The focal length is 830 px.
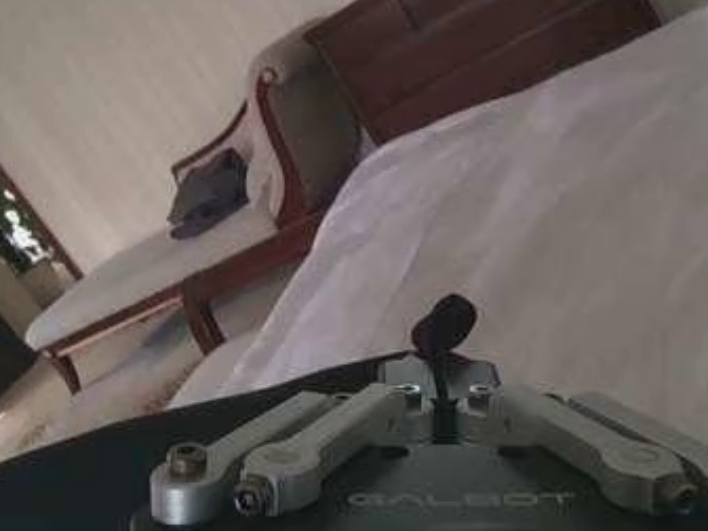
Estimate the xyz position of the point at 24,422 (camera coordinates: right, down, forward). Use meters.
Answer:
(-1.579, 0.746, 4.114)

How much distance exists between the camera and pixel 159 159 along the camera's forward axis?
418.3 cm

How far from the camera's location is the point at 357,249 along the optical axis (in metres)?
1.223

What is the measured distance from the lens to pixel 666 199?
0.790m

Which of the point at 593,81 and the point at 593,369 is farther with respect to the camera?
the point at 593,81

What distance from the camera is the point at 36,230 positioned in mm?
4668

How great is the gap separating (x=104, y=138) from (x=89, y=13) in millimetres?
639

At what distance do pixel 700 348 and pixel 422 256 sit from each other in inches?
19.02

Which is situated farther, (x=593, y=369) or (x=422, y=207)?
(x=422, y=207)

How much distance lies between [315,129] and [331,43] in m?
0.369

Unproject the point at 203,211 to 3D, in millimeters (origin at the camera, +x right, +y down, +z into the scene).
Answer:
(-632, -232, 3512)

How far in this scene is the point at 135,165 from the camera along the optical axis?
423.7 centimetres

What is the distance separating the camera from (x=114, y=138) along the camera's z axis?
4195 millimetres

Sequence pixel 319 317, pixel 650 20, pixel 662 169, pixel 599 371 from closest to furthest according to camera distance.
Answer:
pixel 599 371, pixel 662 169, pixel 319 317, pixel 650 20

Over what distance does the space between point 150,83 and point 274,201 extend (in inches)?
46.76

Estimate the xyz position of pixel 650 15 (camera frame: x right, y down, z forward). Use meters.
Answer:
(1.021, -0.859, 2.723)

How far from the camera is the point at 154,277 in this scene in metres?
3.534

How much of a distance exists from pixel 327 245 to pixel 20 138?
11.557 ft

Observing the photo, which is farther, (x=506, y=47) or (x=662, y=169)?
(x=506, y=47)

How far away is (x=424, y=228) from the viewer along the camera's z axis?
1097 millimetres

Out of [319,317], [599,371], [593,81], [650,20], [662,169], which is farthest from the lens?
[650,20]

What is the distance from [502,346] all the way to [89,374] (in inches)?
148.59

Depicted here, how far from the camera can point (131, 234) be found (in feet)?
14.634
